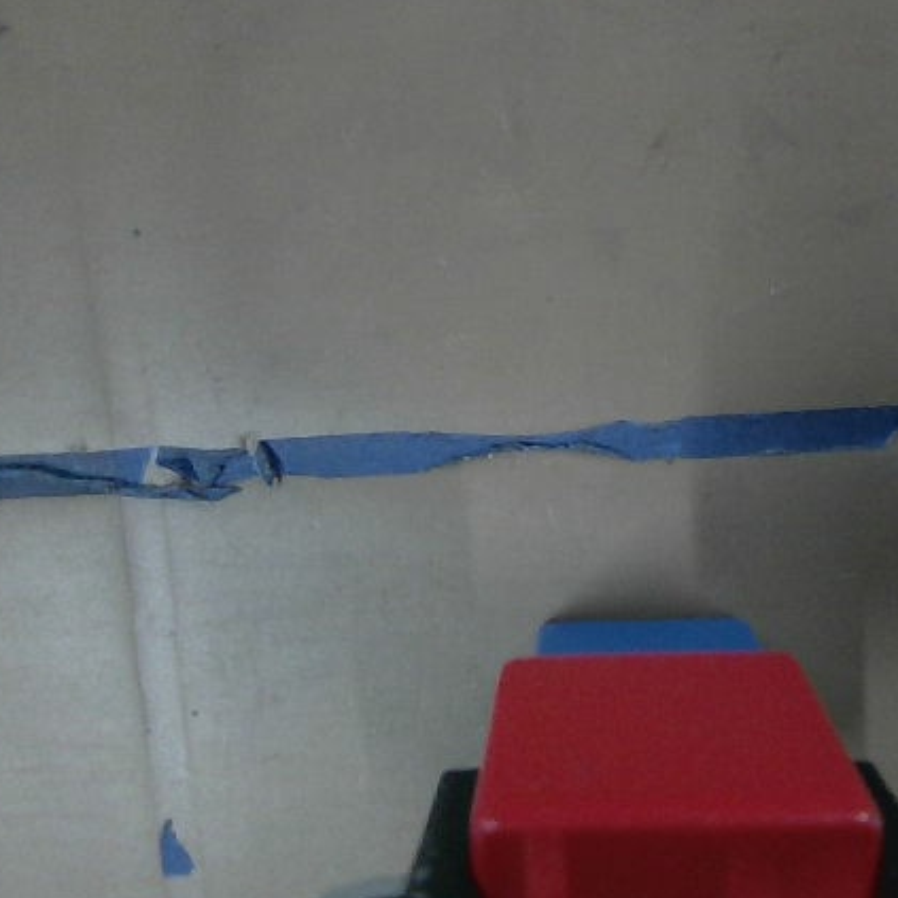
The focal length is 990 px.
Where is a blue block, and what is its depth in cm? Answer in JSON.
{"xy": [650, 635], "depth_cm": 22.2}
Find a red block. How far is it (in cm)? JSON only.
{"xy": [671, 773], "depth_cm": 12.9}
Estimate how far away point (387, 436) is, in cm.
22.7
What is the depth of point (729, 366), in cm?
22.5
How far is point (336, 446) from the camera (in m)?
0.228
